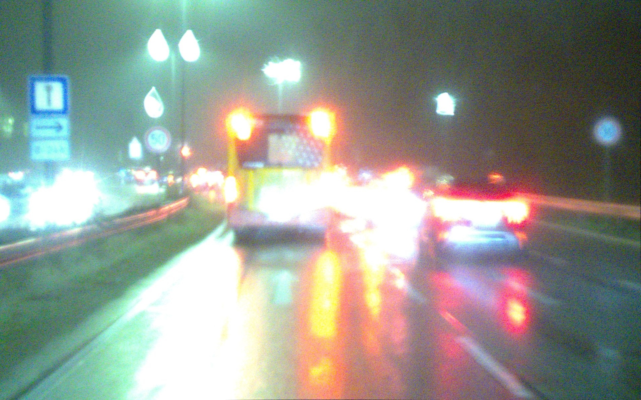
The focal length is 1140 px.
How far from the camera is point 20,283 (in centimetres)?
1418

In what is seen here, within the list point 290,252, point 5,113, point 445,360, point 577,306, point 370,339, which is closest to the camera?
point 445,360

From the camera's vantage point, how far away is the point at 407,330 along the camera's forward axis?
1203 centimetres

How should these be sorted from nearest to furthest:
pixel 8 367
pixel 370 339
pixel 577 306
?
pixel 8 367
pixel 370 339
pixel 577 306

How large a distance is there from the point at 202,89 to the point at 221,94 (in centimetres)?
56

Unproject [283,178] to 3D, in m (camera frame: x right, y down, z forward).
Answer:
(-0.82, -0.42, 27.02)

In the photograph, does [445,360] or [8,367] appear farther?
[445,360]

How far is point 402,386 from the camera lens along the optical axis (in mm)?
8673

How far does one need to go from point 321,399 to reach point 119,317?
5.24 meters

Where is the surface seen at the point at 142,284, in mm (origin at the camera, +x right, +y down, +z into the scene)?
(-2555, 1288, 16638)

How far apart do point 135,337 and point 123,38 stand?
24.5 feet

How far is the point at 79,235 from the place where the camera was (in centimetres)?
1722

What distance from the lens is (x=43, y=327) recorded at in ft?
38.3

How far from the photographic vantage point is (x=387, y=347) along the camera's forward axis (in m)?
10.6

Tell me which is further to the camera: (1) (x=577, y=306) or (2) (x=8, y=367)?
(1) (x=577, y=306)

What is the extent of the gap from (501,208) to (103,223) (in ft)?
23.3

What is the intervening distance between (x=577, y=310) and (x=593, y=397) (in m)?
5.63

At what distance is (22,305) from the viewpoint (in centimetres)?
1287

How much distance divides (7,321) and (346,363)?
13.5 ft

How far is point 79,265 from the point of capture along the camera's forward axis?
16.7 m

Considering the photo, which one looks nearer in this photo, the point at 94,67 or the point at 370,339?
the point at 370,339

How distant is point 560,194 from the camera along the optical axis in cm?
5353

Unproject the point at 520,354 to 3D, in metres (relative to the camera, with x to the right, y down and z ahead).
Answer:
(1.83, 1.42, 10.34)
